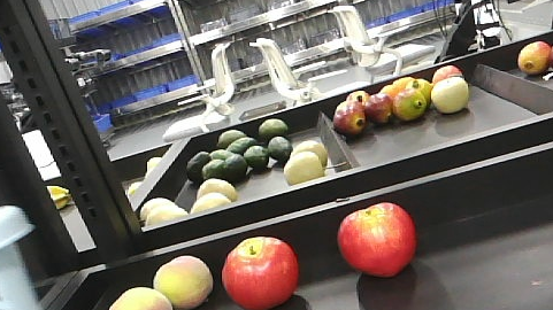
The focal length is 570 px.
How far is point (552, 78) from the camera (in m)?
1.324
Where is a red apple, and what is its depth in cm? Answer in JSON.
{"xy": [377, 239], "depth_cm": 68.3}
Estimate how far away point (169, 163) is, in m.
1.375
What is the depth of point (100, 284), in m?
0.861
